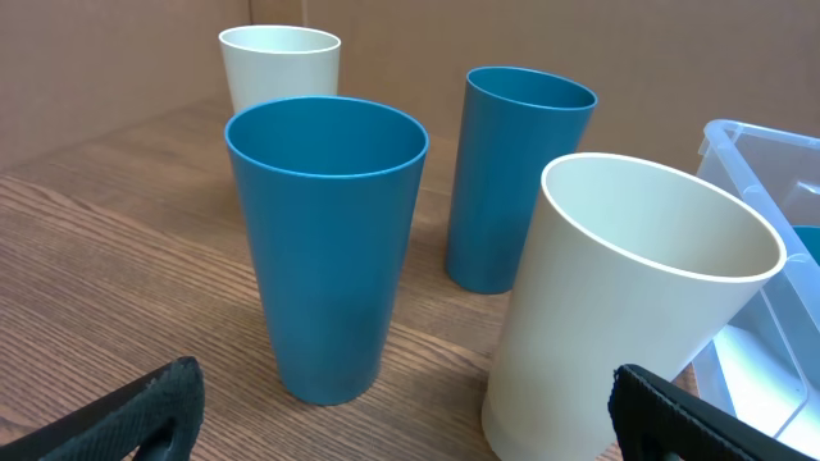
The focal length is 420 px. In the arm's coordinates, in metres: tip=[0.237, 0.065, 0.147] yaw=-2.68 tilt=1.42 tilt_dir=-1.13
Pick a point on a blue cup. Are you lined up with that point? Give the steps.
Blue cup: at (328, 151)
Where the gripper would land if lowered vertically: below the picture
Gap right in the picture: about -0.044 m
Gap up in the picture: about 0.160 m
Picture right, in the arm's axes = (cos(yaw), sin(yaw)) = (cos(-2.68), sin(-2.68)) = (-0.895, -0.445)
Picture up, in the arm's axes = (-sin(yaw), cos(yaw)) = (0.445, -0.895)
Move = gap right * picture right + gap up * picture up = -0.044 * (-0.895, -0.445) + 0.160 * (0.445, -0.895) = (0.111, -0.124) m
Goal = tip + move = (0.237, 0.065) + (0.111, -0.124) = (0.348, -0.059) m
Length of the move = sqrt(0.111^2 + (-0.124)^2) = 0.166 m
Lined up (within 0.02 m)? 0.166 >= 0.02, so no
